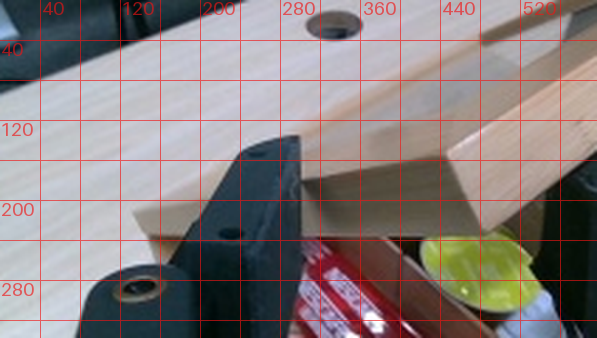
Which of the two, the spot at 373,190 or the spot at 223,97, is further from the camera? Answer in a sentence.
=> Comparing how far the spot at 373,190 and the spot at 223,97 are from the camera, the farther is the spot at 223,97.
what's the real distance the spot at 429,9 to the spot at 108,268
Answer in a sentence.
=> A string stretched from the spot at 429,9 to the spot at 108,268 would measure 35.6 centimeters.
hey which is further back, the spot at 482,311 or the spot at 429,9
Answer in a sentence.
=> Of the two, the spot at 482,311 and the spot at 429,9, the farther is the spot at 429,9.
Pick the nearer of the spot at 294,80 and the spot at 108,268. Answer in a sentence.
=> Comparing the spot at 294,80 and the spot at 108,268, the smaller distance from the camera belongs to the spot at 108,268.
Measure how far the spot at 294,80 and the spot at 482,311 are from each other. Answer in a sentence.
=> The Euclidean distance from the spot at 294,80 to the spot at 482,311 measures 28.3 centimeters.
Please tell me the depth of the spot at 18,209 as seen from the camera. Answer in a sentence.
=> The spot at 18,209 has a depth from the camera of 40.0 centimeters.
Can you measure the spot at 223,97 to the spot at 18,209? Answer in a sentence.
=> The 3D distance between the spot at 223,97 and the spot at 18,209 comes to 15.7 centimeters.
